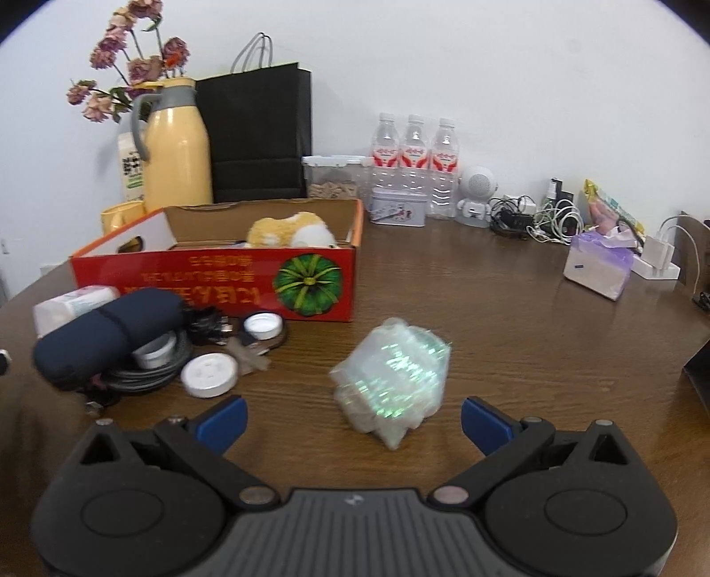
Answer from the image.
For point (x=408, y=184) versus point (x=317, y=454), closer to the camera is point (x=317, y=454).
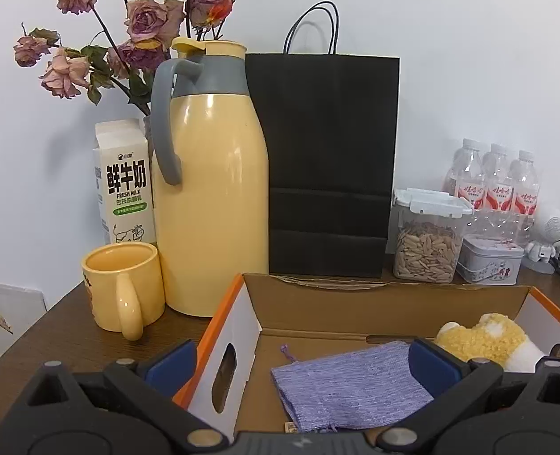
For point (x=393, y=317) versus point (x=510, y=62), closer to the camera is point (x=393, y=317).
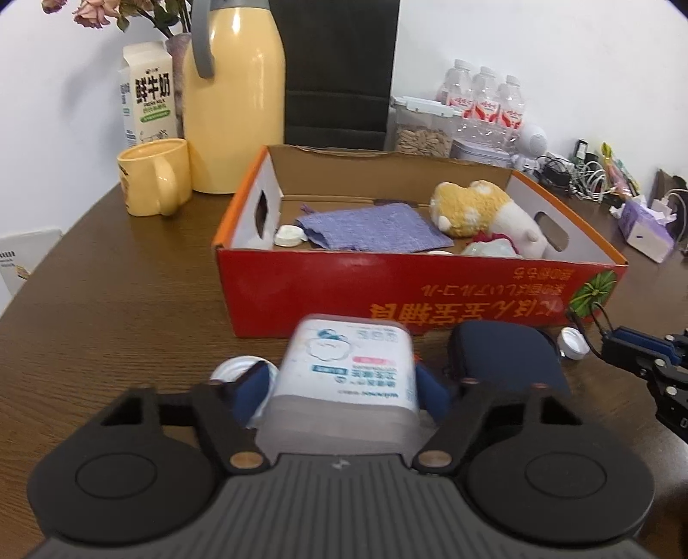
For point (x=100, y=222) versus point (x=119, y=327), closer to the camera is point (x=119, y=327).
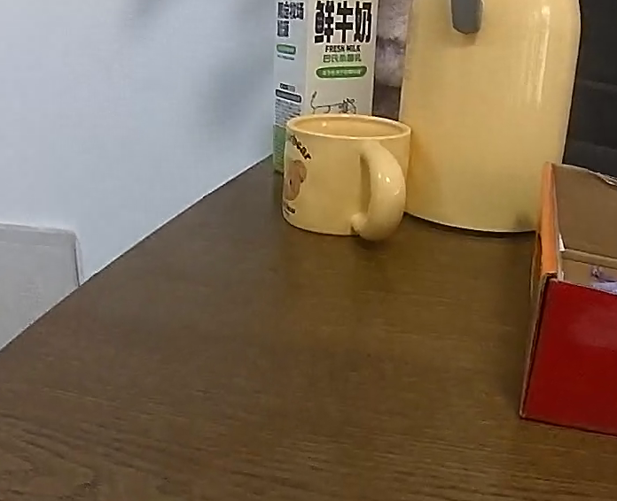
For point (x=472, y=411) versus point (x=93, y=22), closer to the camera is point (x=472, y=411).
